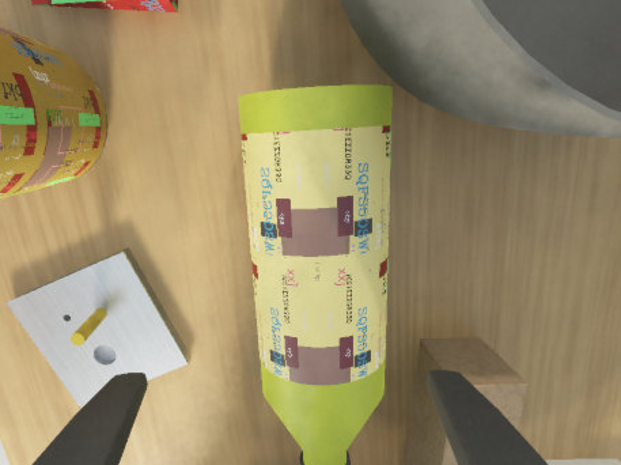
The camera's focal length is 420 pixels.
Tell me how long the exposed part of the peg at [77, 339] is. 32mm
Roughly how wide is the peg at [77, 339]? 7mm
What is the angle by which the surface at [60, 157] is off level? 90°
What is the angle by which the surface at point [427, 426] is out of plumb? 0°
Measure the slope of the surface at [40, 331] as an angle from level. 0°
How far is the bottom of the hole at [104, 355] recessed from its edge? 5mm
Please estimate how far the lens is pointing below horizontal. 75°
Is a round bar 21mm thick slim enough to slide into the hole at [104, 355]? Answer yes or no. no
